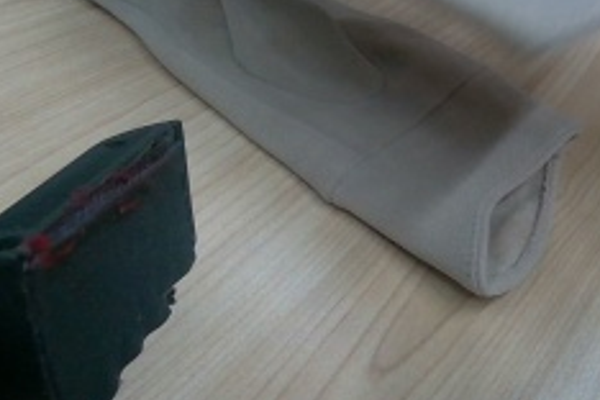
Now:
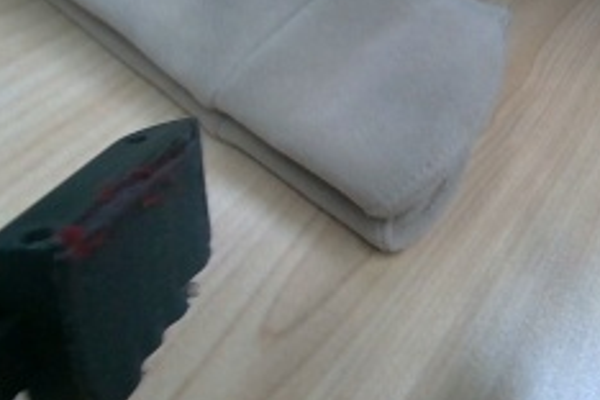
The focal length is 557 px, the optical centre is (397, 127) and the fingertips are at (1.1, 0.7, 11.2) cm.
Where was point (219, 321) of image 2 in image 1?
[335, 357]
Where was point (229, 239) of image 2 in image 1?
[340, 288]
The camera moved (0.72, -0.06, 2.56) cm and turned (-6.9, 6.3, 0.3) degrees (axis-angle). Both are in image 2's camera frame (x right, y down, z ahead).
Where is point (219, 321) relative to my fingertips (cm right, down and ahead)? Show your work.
Match in image 1: (335, 357)
Lens distortion: small
With the camera's turn undone = (335, 357) rotated by (6.9, -6.3, -0.3) degrees = (277, 286)
Shift in x = 277 − 219 = 58 px
Pixels from centre = 277 − 397 = -120 px
Depth = (focal length × move right − pixels from centre × move ahead) ÷ shift = (557 × 0.72 − (-120) × 2.56) ÷ 58 = (401.04 − (-307.2)) ÷ 58 = 708.24 ÷ 58 = 12.2 cm
Right of the camera = (x − centre x) × depth ÷ focal length = (219 − 397) × 12.2 ÷ 557 = -3.9 cm
Down from the camera = (y − centre y) × depth ÷ focal length = (321 − 127) × 12.2 ÷ 557 = 4.2 cm
Offset = (right, down, depth) − fingertips = (-3.9, 4.2, 12.2) − (1.1, 0.7, 11.2) = (-5.0, 3.5, 1.0) cm
Is that point where the fingertips would close? no
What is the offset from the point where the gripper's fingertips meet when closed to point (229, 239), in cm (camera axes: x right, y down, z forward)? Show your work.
Match in image 1: (340, 288)
Lens distortion: small
With the camera's turn undone = (340, 288) rotated by (6.9, -6.3, -0.3) degrees = (280, 220)
Shift in x = 280 − 229 = 51 px
Pixels from centre = 280 − 397 = -117 px
Depth = (focal length × move right − pixels from centre × move ahead) ÷ shift = (557 × 0.72 − (-117) × 2.56) ÷ 51 = (401.04 − (-299.52)) ÷ 51 = 700.56 ÷ 51 = 13.7 cm
Right of the camera = (x − centre x) × depth ÷ focal length = (229 − 397) × 13.7 ÷ 557 = -4.1 cm
Down from the camera = (y − centre y) × depth ÷ focal length = (239 − 127) × 13.7 ÷ 557 = 2.8 cm
Offset = (right, down, depth) − fingertips = (-4.1, 2.8, 13.7) − (1.1, 0.7, 11.2) = (-5.2, 2.1, 2.5) cm
Is that point where the fingertips would close? no
